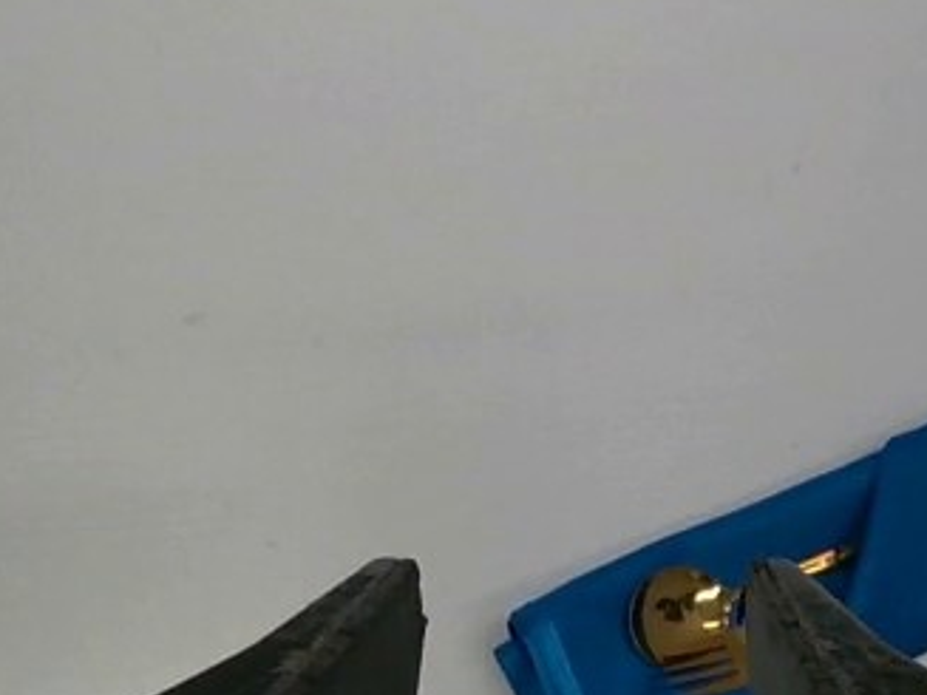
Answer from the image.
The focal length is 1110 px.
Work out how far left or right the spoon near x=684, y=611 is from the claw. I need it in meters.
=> right 0.029m
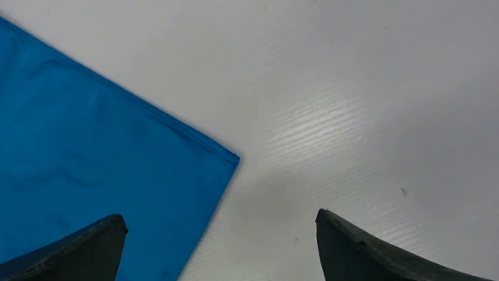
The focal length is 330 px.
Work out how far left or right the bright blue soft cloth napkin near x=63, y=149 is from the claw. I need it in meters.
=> left 0.144m
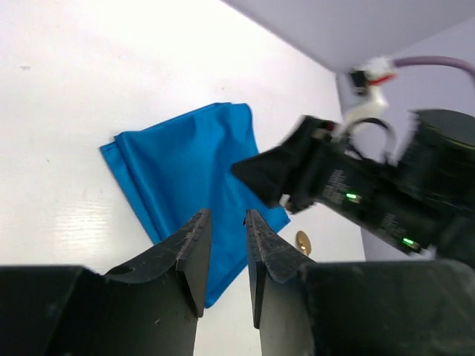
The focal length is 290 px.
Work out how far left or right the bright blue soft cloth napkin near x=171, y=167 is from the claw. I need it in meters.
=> left 0.088m
